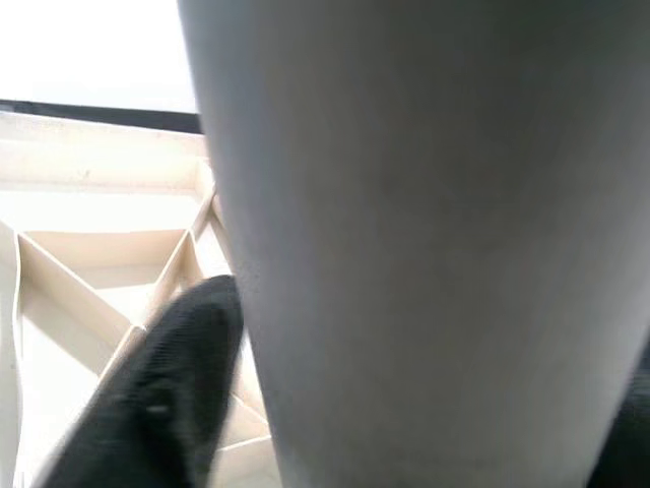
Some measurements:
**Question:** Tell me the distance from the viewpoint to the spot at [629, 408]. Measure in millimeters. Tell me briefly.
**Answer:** In camera coordinates, the spot at [629, 408] has a depth of 61 mm.

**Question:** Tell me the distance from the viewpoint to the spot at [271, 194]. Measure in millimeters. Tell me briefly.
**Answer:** In camera coordinates, the spot at [271, 194] has a depth of 53 mm.

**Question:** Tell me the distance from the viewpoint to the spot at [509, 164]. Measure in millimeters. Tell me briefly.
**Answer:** In camera coordinates, the spot at [509, 164] has a depth of 42 mm.

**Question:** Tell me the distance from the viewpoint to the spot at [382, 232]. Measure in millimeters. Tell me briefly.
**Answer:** In camera coordinates, the spot at [382, 232] has a depth of 47 mm.

